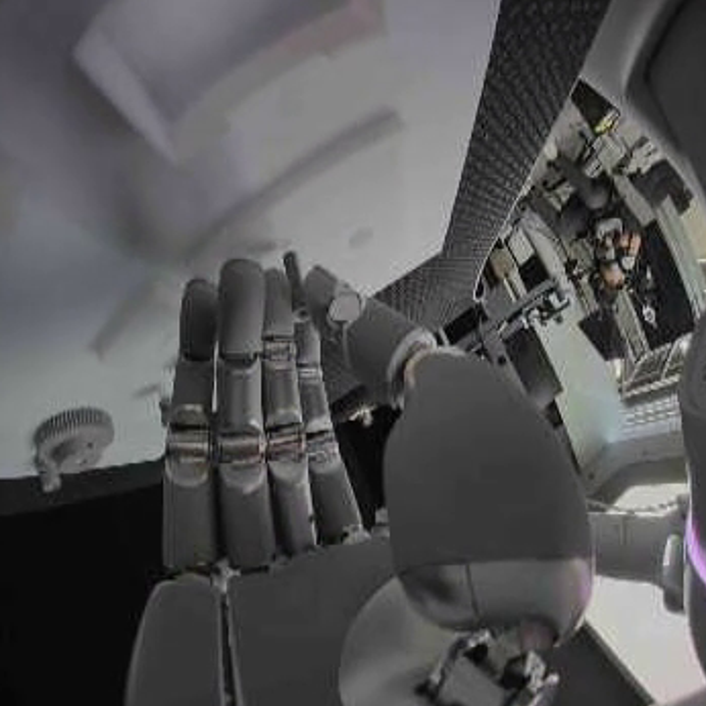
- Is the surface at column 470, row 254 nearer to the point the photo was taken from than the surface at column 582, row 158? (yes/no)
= yes
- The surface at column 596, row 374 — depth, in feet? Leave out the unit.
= 9.5
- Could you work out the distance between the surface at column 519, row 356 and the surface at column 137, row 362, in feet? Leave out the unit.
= 4.9
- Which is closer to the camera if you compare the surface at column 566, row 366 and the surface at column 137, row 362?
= surface at column 137, row 362
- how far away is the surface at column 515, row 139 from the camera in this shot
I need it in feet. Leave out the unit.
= 0.5
